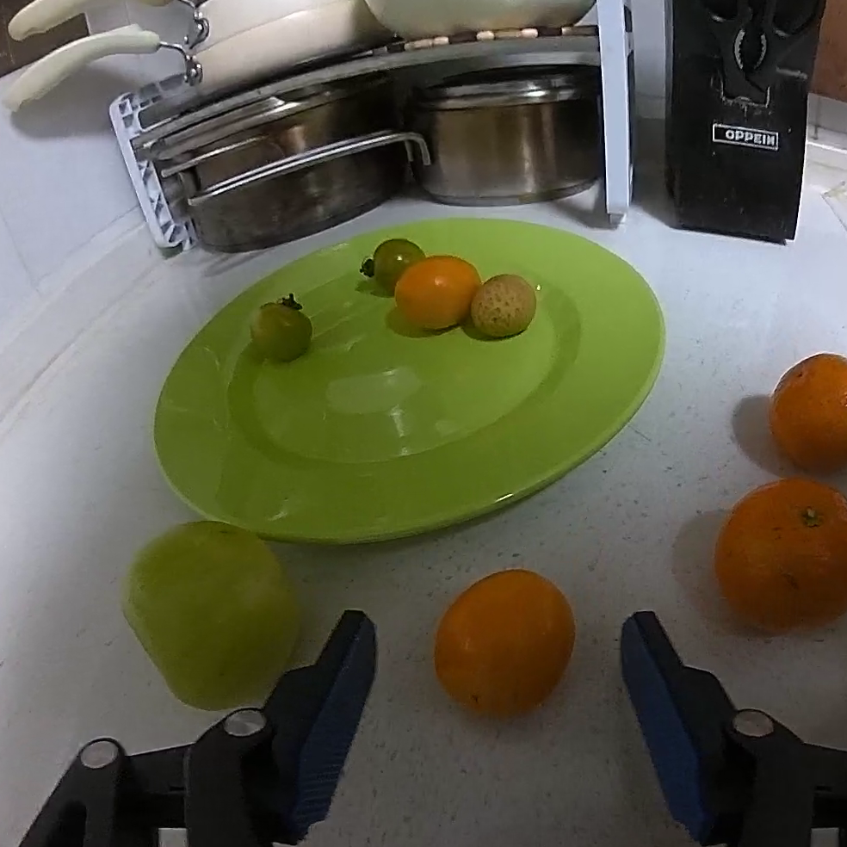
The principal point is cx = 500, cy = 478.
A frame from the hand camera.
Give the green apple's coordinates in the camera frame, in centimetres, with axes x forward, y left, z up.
10.8, 6.6, -2.9

